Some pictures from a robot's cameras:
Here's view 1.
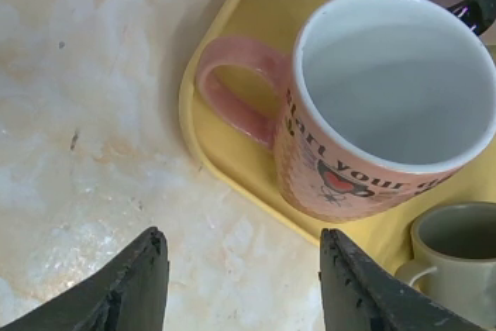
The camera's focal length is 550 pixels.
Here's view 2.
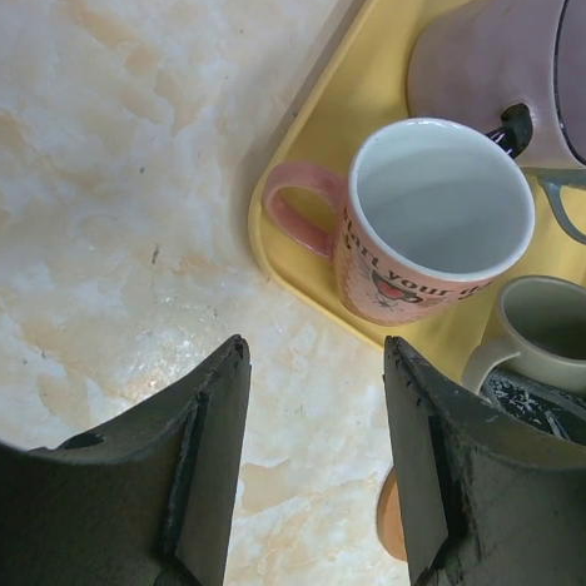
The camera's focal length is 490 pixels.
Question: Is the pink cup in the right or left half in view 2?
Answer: Right.

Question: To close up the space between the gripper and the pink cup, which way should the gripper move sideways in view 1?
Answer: Right.

